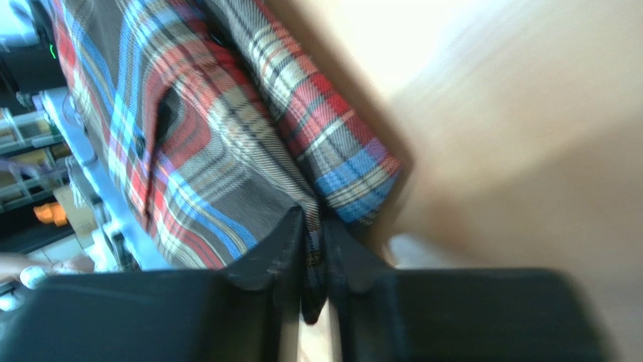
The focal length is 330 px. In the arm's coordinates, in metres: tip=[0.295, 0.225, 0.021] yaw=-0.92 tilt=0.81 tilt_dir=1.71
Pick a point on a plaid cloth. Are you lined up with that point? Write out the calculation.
Plaid cloth: at (231, 139)
Spot straight below the gripper: (331, 207)
Error right in the picture ≈ -0.024 m
Error up in the picture ≈ 0.040 m
Picture right, in the arm's axes = (cos(yaw), sin(yaw)) = (cos(-0.92), sin(-0.92)) = (0.606, -0.796)
Picture up, in the arm's axes = (-sin(yaw), cos(yaw)) = (0.796, 0.606)
Move = error right * picture right + error up * picture up = -0.024 * (0.606, -0.796) + 0.040 * (0.796, 0.606) = (0.017, 0.043) m
Goal = tip + move = (0.295, 0.225) + (0.017, 0.043) = (0.312, 0.268) m
Length of the move = sqrt(0.017^2 + 0.043^2) = 0.046 m
Lined up (within 0.02 m)? 0.046 >= 0.02, so no
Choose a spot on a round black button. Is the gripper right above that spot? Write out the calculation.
Round black button: at (139, 142)
Spot straight below the gripper: (331, 207)
Error right in the picture ≈ -0.113 m
Error up in the picture ≈ 0.015 m
Picture right, in the arm's axes = (cos(yaw), sin(yaw)) = (cos(-0.92), sin(-0.92)) = (0.606, -0.796)
Picture up, in the arm's axes = (-sin(yaw), cos(yaw)) = (0.796, 0.606)
Move = error right * picture right + error up * picture up = -0.113 * (0.606, -0.796) + 0.015 * (0.796, 0.606) = (-0.057, 0.099) m
Goal = tip + move = (0.295, 0.225) + (-0.057, 0.099) = (0.238, 0.324) m
Length of the move = sqrt((-0.057)^2 + 0.099^2) = 0.114 m
Lined up (within 0.02 m)? 0.114 >= 0.02, so no
